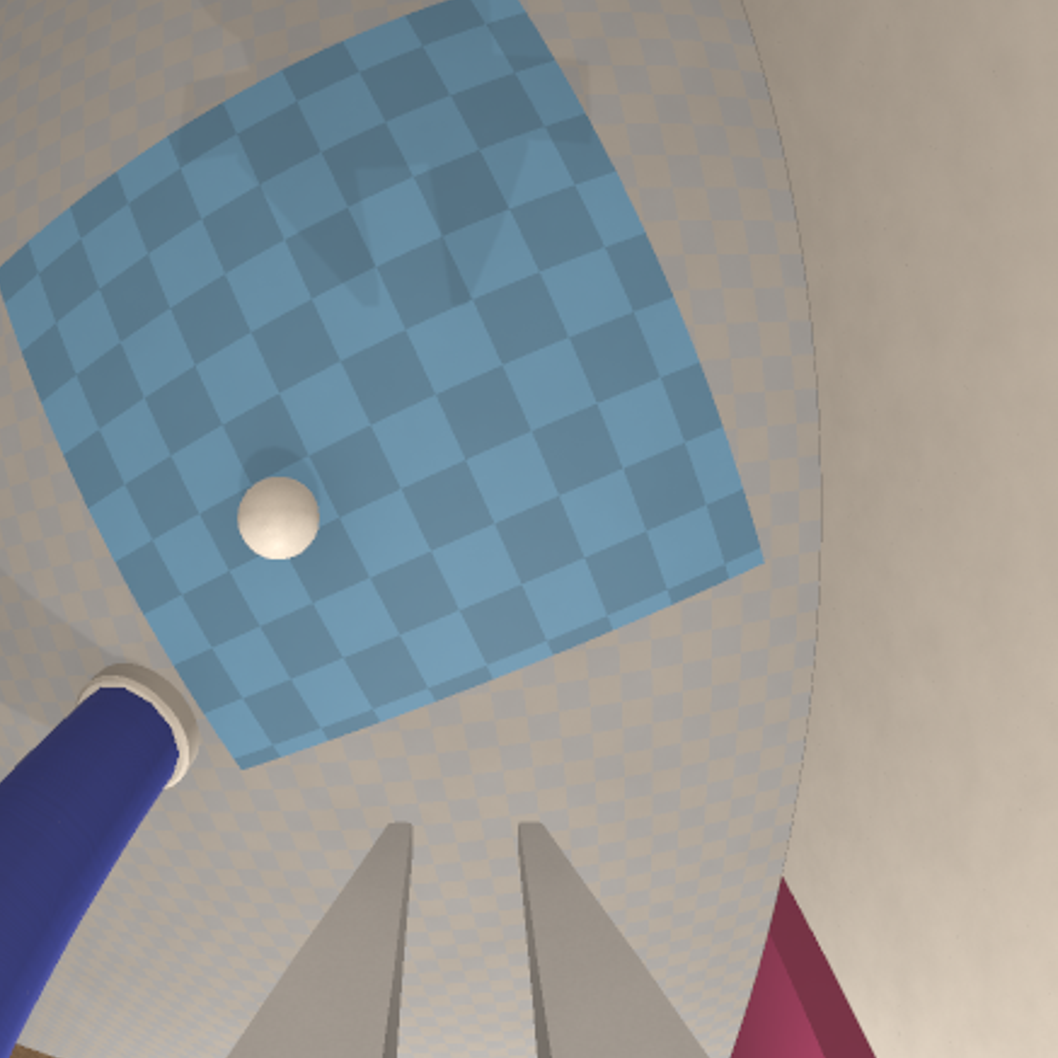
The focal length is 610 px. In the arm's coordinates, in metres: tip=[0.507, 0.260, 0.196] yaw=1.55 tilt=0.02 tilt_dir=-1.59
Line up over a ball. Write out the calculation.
Ball: pixel (279, 516)
Going straight down, the gripper lands at: (472, 555)
Error right in the image ≈ -0.093 m
Error up in the image ≈ 0.030 m
Image right, in the arm's axes = (cos(yaw), sin(yaw)) = (cos(1.55), sin(1.55)) = (0.021, 1.000)
Image up, in the arm's axes = (-sin(yaw), cos(yaw)) = (-1.000, 0.021)
Move = error right × image right + error up × image up = -0.093 × (0.021, 1.000) + 0.030 × (-1.000, 0.021) = (-0.032, -0.092) m
Goal = tip + move = (0.507, 0.260) + (-0.032, -0.092) = (0.475, 0.168) m
Distance to move = √((-0.032)² + (-0.092)²) = 0.097 m
Lined up before the move (within 0.02 m)? 0.097 ≥ 0.02, so no
